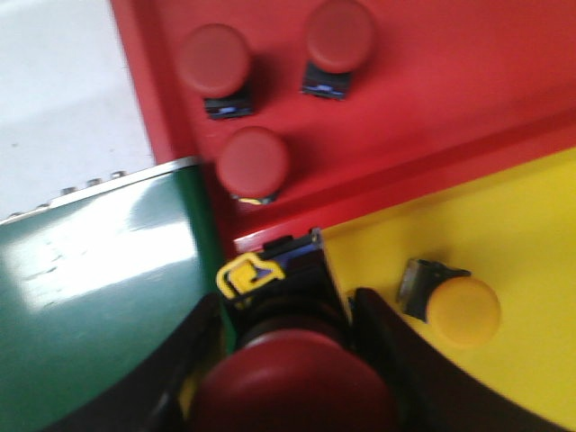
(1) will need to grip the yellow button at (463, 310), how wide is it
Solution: 3.7 cm
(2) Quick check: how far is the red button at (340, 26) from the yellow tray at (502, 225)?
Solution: 17.6 cm
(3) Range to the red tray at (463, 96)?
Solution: 30.7 cm
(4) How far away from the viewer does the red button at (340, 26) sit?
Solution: 23.7 cm
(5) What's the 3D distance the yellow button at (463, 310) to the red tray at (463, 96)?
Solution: 15.2 cm
